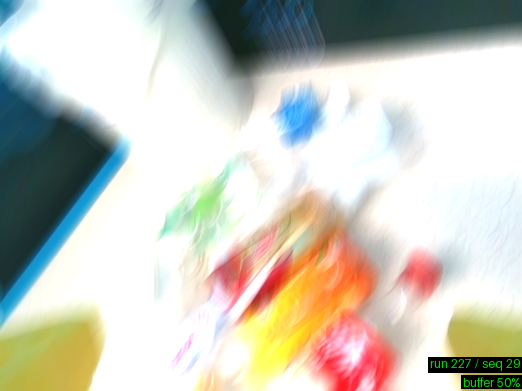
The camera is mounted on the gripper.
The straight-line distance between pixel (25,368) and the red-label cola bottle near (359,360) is 24 cm.
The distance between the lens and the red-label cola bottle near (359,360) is 26 cm.
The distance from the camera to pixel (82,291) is 55 cm.
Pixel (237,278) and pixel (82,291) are 34 cm apart.
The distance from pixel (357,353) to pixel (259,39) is 57 cm.
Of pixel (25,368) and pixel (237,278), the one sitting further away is pixel (237,278).
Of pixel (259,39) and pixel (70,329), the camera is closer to pixel (70,329).
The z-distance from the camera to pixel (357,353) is 26 cm.
